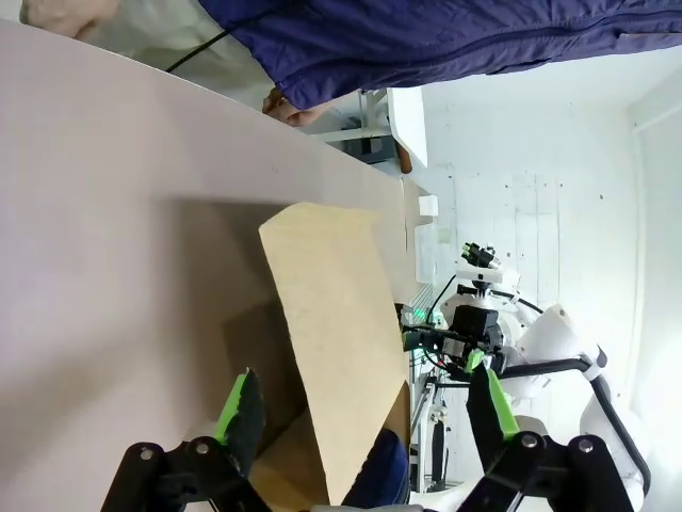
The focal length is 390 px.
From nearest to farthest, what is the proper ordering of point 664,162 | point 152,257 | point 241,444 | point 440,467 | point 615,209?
point 241,444 < point 152,257 < point 440,467 < point 664,162 < point 615,209

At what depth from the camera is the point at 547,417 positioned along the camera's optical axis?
303.2cm

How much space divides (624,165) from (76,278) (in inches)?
139.39

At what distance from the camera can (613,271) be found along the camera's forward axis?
2690 millimetres

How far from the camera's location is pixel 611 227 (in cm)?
265.5

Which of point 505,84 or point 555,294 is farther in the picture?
point 555,294

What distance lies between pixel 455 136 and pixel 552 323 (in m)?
2.793

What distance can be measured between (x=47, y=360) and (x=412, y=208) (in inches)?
71.29

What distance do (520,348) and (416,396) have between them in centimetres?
149.2

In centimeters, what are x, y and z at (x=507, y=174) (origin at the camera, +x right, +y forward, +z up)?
(136.2, 290.3, 71.3)

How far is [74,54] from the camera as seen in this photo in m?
0.139

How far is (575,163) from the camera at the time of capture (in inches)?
105.76

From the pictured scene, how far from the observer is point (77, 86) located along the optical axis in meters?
0.145

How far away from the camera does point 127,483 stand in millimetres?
72

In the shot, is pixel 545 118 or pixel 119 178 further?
pixel 545 118

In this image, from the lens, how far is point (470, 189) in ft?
9.945

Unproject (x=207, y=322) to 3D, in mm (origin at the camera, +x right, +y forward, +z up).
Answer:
(-88, 244, -40)

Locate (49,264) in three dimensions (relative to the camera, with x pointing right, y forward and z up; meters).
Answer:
(-0.129, 0.137, -0.001)

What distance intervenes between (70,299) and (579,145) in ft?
11.138

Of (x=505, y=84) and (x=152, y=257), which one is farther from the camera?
(x=505, y=84)

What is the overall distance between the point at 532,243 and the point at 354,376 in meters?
3.080

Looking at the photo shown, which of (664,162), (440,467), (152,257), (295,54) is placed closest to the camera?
(152,257)

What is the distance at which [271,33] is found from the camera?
0.313 meters
